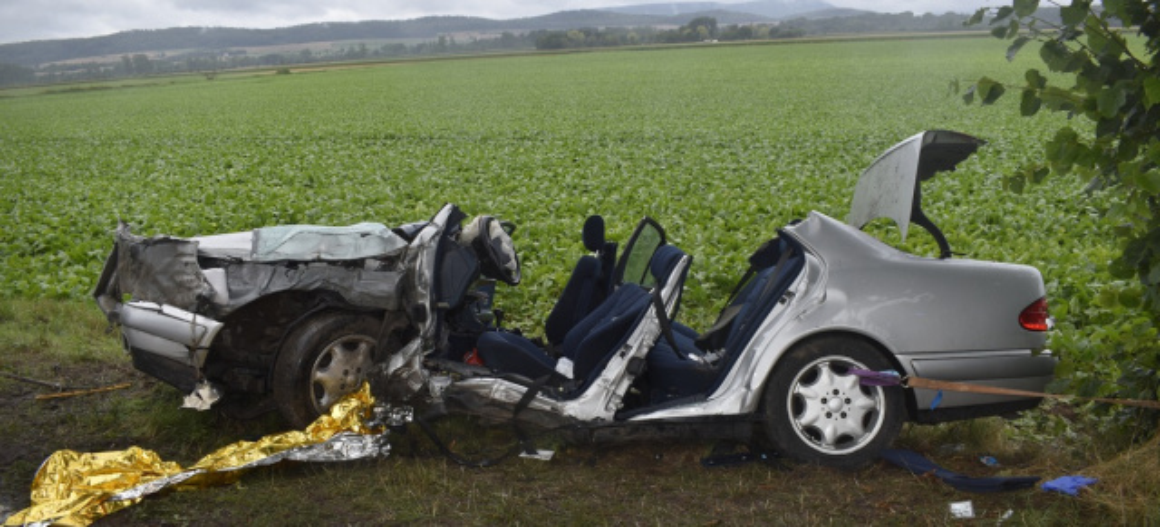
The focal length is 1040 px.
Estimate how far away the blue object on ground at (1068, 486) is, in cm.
441.8
